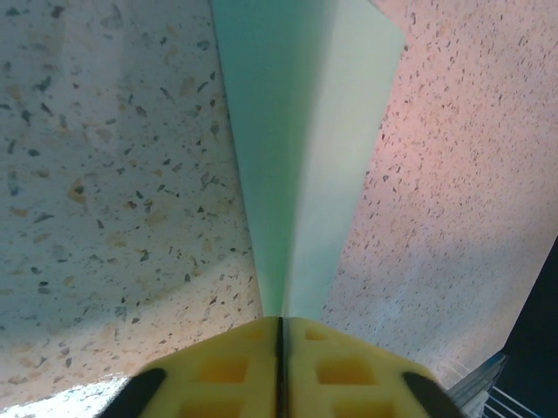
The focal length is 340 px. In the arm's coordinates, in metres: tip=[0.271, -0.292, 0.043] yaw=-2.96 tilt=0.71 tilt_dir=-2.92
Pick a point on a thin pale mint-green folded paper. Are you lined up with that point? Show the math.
Thin pale mint-green folded paper: pixel (305, 148)
Where the gripper would land, going straight down: (221, 276)
Error right in the picture ≈ 0.035 m
Error up in the picture ≈ 0.039 m
Picture right, in the arm's axes = (cos(yaw), sin(yaw)) = (cos(-2.96), sin(-2.96)) = (-0.984, -0.181)
Picture up, in the arm's axes = (-sin(yaw), cos(yaw)) = (0.181, -0.984)
Move = error right × picture right + error up × picture up = 0.035 × (-0.984, -0.181) + 0.039 × (0.181, -0.984) = (-0.027, -0.045) m
New position = tip + move = (0.271, -0.292) + (-0.027, -0.045) = (0.244, -0.337) m
Distance to move = √((-0.027)² + (-0.045)²) = 0.052 m
Lined up (within 0.02 m)? 0.052 ≥ 0.02, so no
